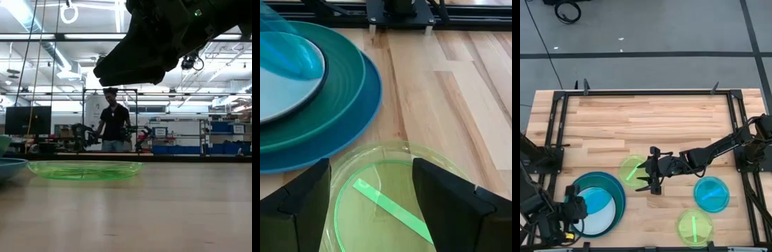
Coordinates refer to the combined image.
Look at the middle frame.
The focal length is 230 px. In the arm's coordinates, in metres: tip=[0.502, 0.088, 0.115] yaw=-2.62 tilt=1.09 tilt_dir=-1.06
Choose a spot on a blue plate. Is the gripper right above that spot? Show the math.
Blue plate: at (363, 112)
Where the gripper would land: (364, 238)
Gap right in the image ≈ 0.002 m
Gap up in the image ≈ 0.135 m
Image right, in the arm's axes = (cos(yaw), sin(yaw)) = (cos(-2.62), sin(-2.62)) = (-0.867, -0.498)
Image up, in the arm's axes = (-sin(yaw), cos(yaw)) = (0.498, -0.867)
Move = gap right × image right + gap up × image up = 0.002 × (-0.867, -0.498) + 0.135 × (0.498, -0.867) = (0.065, -0.118) m
New position = tip + move = (0.502, 0.088) + (0.065, -0.118) = (0.567, -0.030) m
Length of the move = √(0.065² + (-0.118)²) = 0.135 m
Lined up (within 0.02 m)? 0.135 ≥ 0.02, so no
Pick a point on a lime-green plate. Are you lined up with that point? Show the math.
Lime-green plate: at (394, 192)
Where the gripper would land: (364, 238)
Gap right in the image ≈ 0.031 m
Gap up in the image ≈ 0.043 m
Image right, in the arm's axes = (cos(yaw), sin(yaw)) = (cos(-2.62), sin(-2.62)) = (-0.867, -0.498)
Image up, in the arm's axes = (-sin(yaw), cos(yaw)) = (0.498, -0.867)
Move = gap right × image right + gap up × image up = 0.031 × (-0.867, -0.498) + 0.043 × (0.498, -0.867) = (-0.005, -0.053) m
New position = tip + move = (0.502, 0.088) + (-0.005, -0.053) = (0.497, 0.035) m
Length of the move = √((-0.005)² + (-0.053)²) = 0.053 m
Lined up (within 0.02 m)? 0.053 ≥ 0.02, so no
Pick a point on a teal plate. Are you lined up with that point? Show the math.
Teal plate: at (342, 85)
Where the gripper would land: (364, 238)
Gap right in the image ≈ -0.025 m
Gap up in the image ≈ 0.170 m
Image right, in the arm's axes = (cos(yaw), sin(yaw)) = (cos(-2.62), sin(-2.62)) = (-0.867, -0.498)
Image up, in the arm's axes = (-sin(yaw), cos(yaw)) = (0.498, -0.867)
Move = gap right × image right + gap up × image up = -0.025 × (-0.867, -0.498) + 0.170 × (0.498, -0.867) = (0.106, -0.135) m
New position = tip + move = (0.502, 0.088) + (0.106, -0.135) = (0.608, -0.047) m
Length of the move = √(0.106² + (-0.135)²) = 0.172 m
Lined up (within 0.02 m)? 0.172 ≥ 0.02, so no
